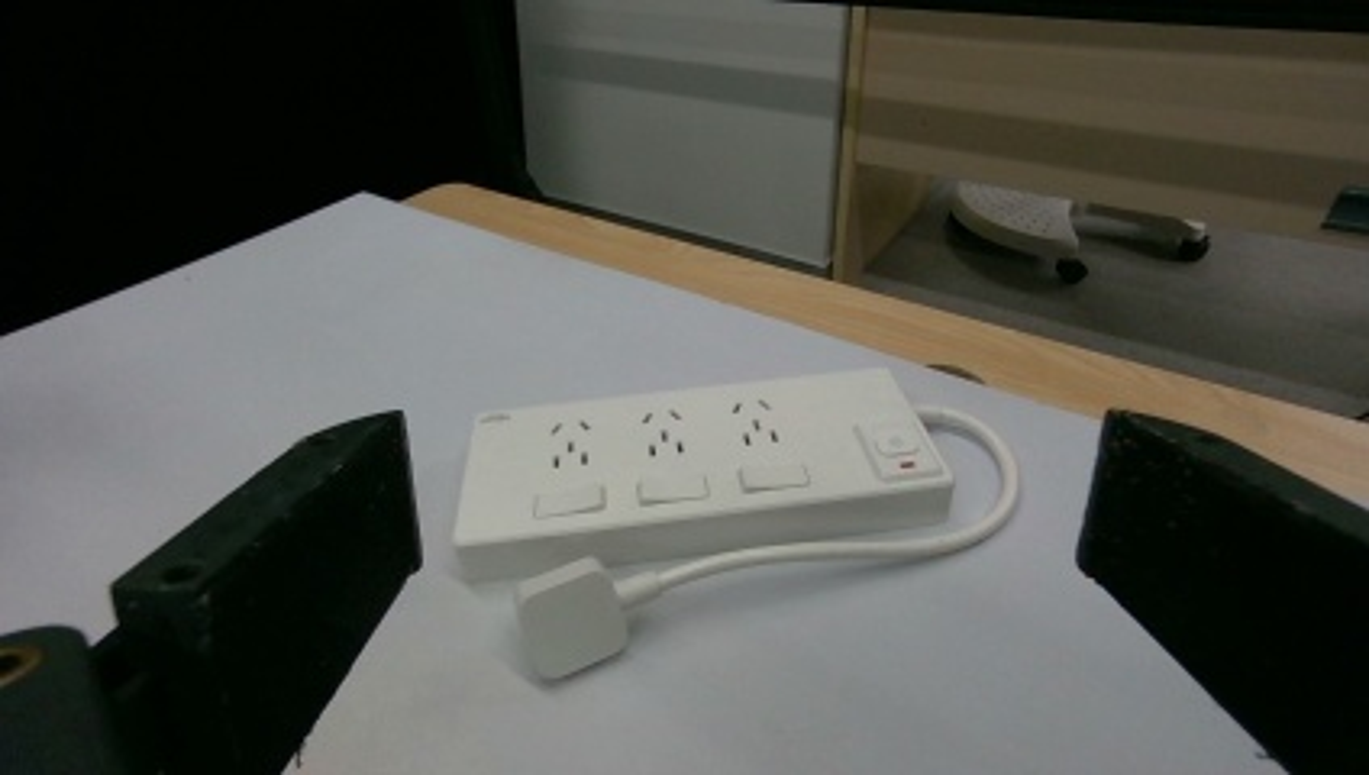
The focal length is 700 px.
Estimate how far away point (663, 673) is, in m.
0.26
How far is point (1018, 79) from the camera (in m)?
1.26
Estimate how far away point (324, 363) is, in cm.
43.8
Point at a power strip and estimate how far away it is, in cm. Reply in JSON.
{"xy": [728, 466], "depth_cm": 31.1}
